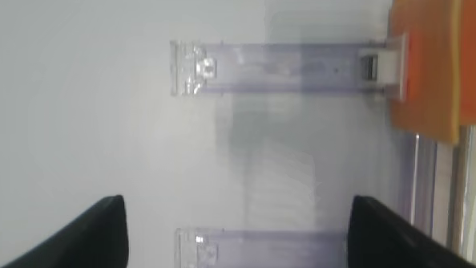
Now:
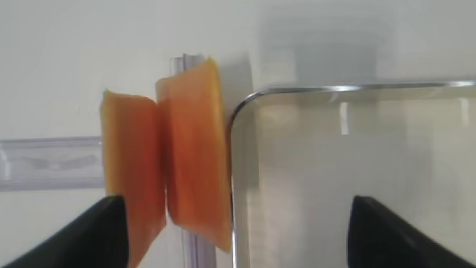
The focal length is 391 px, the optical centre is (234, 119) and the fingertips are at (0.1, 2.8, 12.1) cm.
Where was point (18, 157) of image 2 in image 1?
[251, 61]
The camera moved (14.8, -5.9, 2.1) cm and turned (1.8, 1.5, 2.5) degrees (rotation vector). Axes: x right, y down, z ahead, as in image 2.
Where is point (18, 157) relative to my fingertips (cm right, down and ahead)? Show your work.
Same point in image 1: (251, 61)
Lens distortion: small
Without the rotation = (251, 61) rotated by (-1.8, -1.5, -2.5) degrees = (238, 73)
Shift in x = 238 − 18 = 220 px
Pixels from centre = 238 − 234 = 4 px
Depth = (focal length × move right − pixels from centre × move ahead) / shift = (391 × 14.8 − 4 × 2.1) / 220 = (5786.8 − 8.4) / 220 = 5778.4 / 220 = 26.3 cm
Right of the camera = (x − centre x) × depth / focal length = (18 − 234) × 26.3 / 391 = -14.5 cm
Down from the camera = (y − centre y) × depth / focal length = (157 − 119) × 26.3 / 391 = 2.6 cm
Offset = (right, down, depth) − fingertips = (-14.5, 2.6, 26.3) − (0.1, 2.8, 12.1) = (-14.6, -0.2, 14.2) cm
Would closing now pinch that exact spot? no
